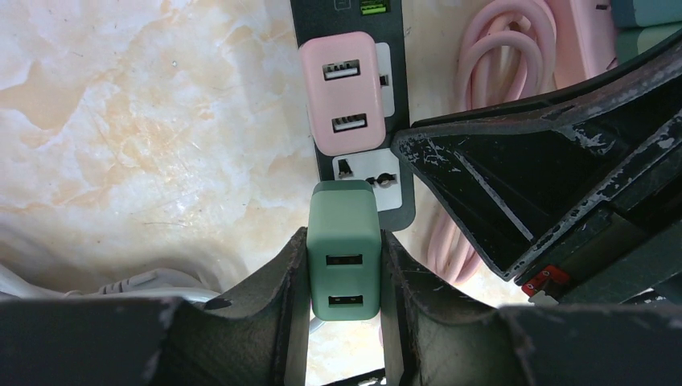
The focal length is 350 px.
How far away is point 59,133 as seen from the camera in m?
0.181

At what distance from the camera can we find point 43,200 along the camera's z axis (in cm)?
19.2

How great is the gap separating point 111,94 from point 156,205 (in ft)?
0.208

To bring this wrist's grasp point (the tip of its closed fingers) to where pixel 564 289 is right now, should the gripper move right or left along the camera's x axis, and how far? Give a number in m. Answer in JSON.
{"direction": "right", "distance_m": 0.075}

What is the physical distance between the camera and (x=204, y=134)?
19.0cm

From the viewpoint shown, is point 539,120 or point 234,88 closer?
point 539,120

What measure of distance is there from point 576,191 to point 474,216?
1.66 inches

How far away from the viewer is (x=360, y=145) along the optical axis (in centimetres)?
12.5

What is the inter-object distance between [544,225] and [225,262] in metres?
0.178

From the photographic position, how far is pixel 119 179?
193 millimetres

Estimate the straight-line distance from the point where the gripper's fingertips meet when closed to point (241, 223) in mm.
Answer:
89

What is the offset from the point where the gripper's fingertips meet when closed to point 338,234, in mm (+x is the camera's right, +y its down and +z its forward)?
(-3, -6, -34)

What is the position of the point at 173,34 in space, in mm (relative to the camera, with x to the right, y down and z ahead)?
(-86, -79, 171)

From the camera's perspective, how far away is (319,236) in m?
0.115

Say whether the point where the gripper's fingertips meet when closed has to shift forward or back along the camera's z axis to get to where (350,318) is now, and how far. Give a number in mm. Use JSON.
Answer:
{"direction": "back", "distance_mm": 22}

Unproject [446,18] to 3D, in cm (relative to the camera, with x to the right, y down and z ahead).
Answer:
(5.4, -9.4, 18.5)

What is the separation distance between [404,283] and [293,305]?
1.16 inches

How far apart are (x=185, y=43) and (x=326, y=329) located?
19.9 centimetres

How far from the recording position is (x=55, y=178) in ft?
0.617

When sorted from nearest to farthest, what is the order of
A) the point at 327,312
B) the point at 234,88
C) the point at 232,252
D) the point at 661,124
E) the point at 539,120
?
the point at 661,124
the point at 539,120
the point at 327,312
the point at 234,88
the point at 232,252

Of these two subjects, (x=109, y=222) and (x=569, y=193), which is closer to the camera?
(x=569, y=193)

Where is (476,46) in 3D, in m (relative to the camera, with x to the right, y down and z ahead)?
(0.065, -0.074, 0.174)

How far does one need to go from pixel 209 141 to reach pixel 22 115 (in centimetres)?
9.2

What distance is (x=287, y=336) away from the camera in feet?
0.221

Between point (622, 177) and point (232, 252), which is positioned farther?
point (232, 252)

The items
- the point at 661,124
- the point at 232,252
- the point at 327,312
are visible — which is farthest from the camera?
the point at 232,252

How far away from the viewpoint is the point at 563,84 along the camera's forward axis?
7.50 inches
